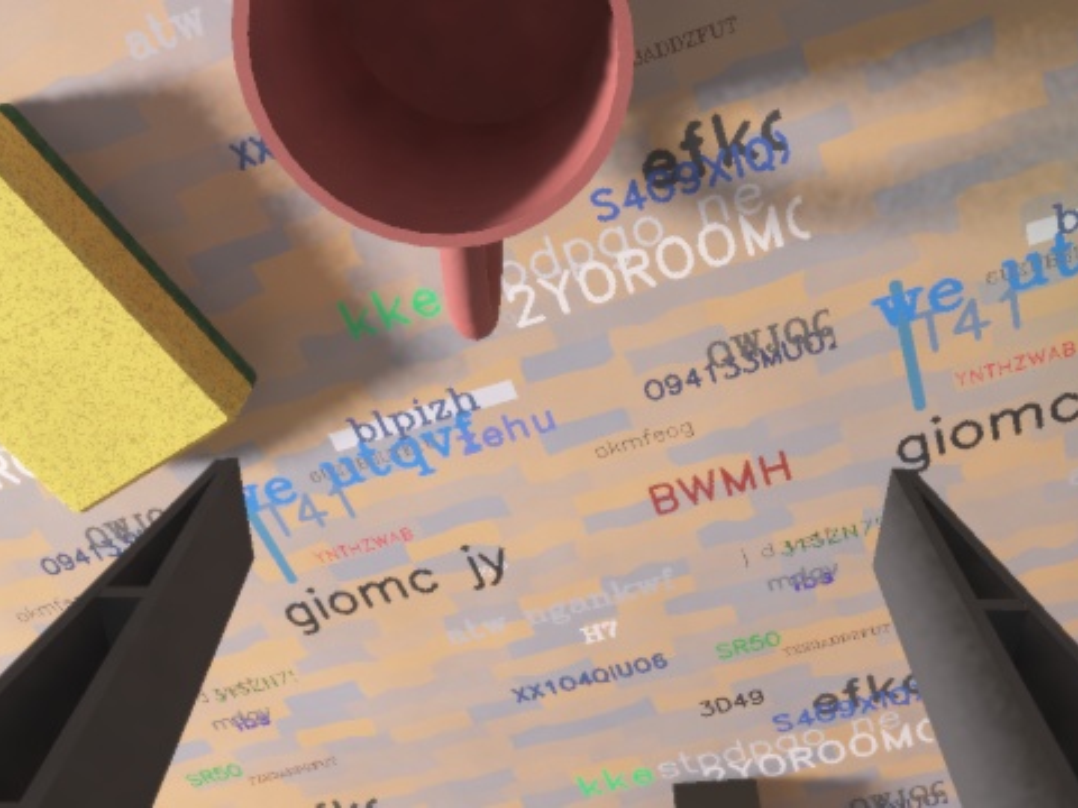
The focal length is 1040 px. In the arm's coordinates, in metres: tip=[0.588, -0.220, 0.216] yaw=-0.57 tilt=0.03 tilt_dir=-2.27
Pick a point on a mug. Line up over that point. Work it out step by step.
Mug: pixel (439, 117)
Spot straight below the gripper: (572, 152)
Offset right in the image ≈ -0.036 m
Offset up in the image ≈ 0.010 m
Image right, in the arm's axes = (cos(yaw), sin(yaw)) = (cos(-0.57), sin(-0.57)) = (0.842, -0.540)
Image up, in the arm's axes = (-sin(yaw), cos(yaw)) = (0.540, 0.842)
Move = offset right × image right + offset up × image up = -0.036 × (0.842, -0.540) + 0.010 × (0.540, 0.842) = (-0.025, 0.028) m
Goal = tip + move = (0.588, -0.220) + (-0.025, 0.028) = (0.563, -0.192) m
Length of the move = √((-0.025)² + 0.028²) = 0.038 m
Already lined up (within 0.02 m)? 0.038 ≥ 0.02, so no
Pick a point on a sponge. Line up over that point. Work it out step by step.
Sponge: pixel (39, 313)
Spot straight below the gripper: (572, 152)
Offset right in the image ≈ -0.146 m
Offset up in the image ≈ -0.040 m
Image right, in the arm's axes = (cos(yaw), sin(yaw)) = (cos(-0.57), sin(-0.57)) = (0.842, -0.540)
Image up, in the arm's axes = (-sin(yaw), cos(yaw)) = (0.540, 0.842)
Move = offset right × image right + offset up × image up = -0.146 × (0.842, -0.540) + (-0.040) × (0.540, 0.842) = (-0.145, 0.045) m
Goal = tip + move = (0.588, -0.220) + (-0.145, 0.045) = (0.443, -0.175) m
Length of the move = √((-0.145)² + 0.045²) = 0.152 m
Already lined up (within 0.02 m)? 0.152 ≥ 0.02, so no
